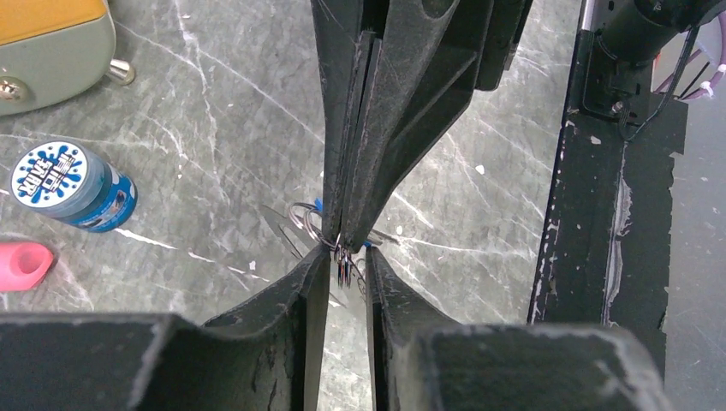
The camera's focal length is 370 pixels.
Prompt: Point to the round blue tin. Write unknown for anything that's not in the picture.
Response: (68, 184)

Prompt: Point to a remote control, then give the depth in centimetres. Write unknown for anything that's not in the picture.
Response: unknown

